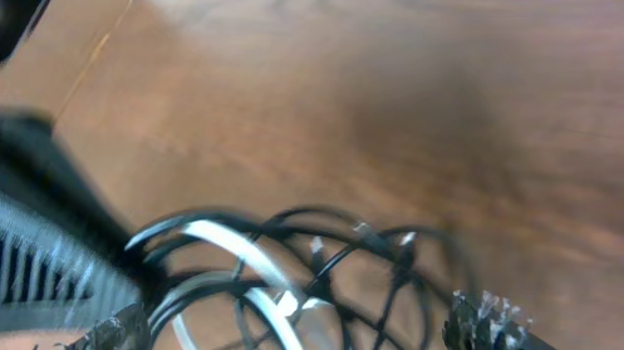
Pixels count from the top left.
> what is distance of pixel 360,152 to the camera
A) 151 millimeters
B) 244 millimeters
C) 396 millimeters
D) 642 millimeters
C) 396 millimeters
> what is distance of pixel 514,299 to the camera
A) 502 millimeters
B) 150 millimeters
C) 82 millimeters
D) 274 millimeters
D) 274 millimeters
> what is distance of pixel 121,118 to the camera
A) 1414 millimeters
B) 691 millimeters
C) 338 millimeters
B) 691 millimeters
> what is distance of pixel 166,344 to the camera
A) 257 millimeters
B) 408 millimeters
B) 408 millimeters
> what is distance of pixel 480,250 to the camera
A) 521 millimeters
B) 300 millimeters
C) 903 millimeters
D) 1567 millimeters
B) 300 millimeters
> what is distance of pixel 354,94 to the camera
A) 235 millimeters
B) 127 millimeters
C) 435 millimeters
C) 435 millimeters
